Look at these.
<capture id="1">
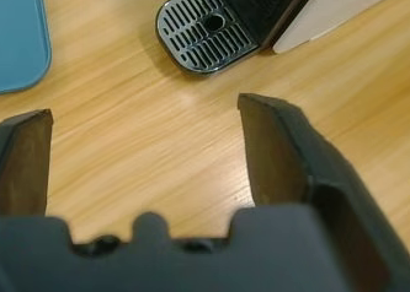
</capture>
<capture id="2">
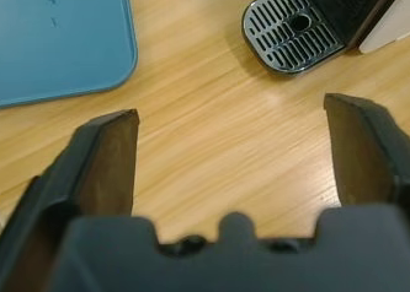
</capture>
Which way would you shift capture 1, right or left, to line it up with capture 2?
right
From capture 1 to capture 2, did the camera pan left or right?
left
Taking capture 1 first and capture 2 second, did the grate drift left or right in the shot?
right
